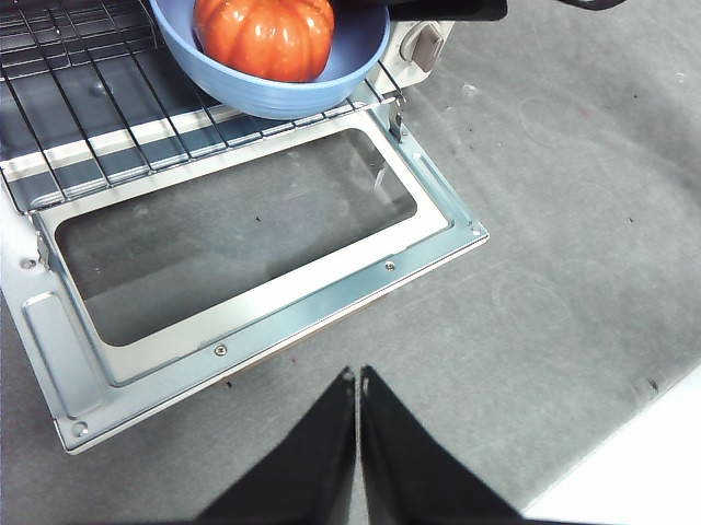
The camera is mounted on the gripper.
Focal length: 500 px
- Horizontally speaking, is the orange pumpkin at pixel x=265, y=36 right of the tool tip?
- No.
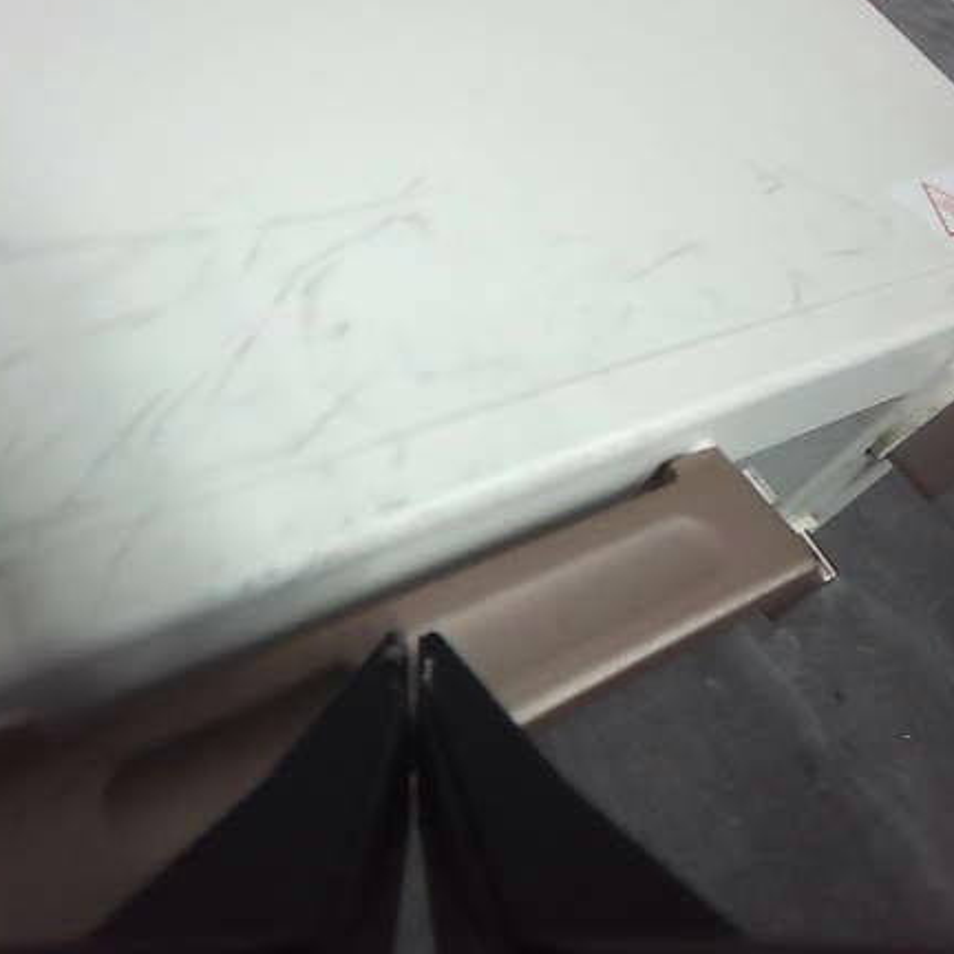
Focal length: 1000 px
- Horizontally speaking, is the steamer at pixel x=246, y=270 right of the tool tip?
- No.
